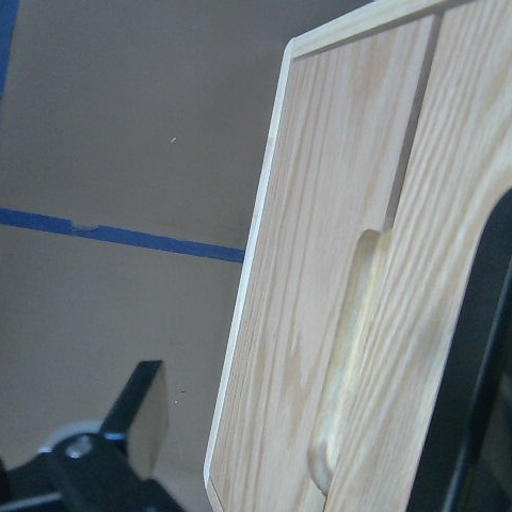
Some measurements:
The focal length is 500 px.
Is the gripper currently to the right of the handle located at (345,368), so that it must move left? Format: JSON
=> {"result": false}
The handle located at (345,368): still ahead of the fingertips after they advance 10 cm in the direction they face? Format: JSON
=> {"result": false}
